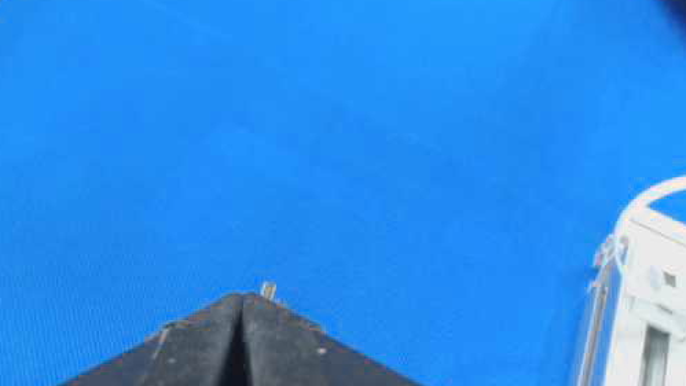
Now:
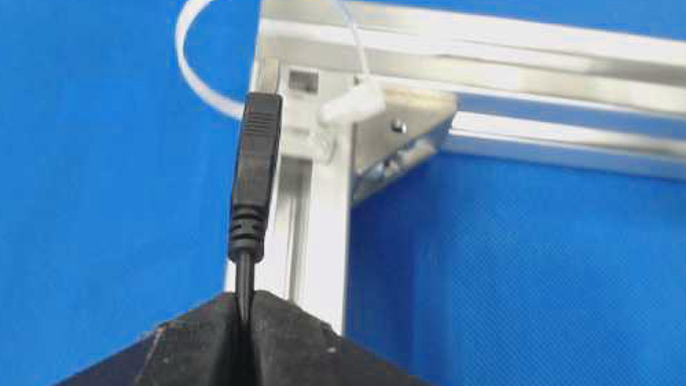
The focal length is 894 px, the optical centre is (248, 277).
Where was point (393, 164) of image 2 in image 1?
out of view
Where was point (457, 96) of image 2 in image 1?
out of view
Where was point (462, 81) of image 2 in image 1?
out of view
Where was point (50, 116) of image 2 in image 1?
[444, 240]
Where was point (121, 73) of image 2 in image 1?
[500, 229]
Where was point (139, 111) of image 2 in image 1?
[511, 261]
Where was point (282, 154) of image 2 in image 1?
[651, 321]
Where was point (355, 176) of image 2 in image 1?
out of view
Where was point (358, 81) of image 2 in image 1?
out of view
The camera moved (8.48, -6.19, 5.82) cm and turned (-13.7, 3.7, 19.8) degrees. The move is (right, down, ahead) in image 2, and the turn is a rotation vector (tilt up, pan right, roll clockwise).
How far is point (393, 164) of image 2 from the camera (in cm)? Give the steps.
Same point in image 1: out of view, so can't triangulate
Estimated depth ≈ 22.9 cm
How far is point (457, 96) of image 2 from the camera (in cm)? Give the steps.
Same point in image 1: out of view, so can't triangulate
Estimated depth ≈ 22.7 cm
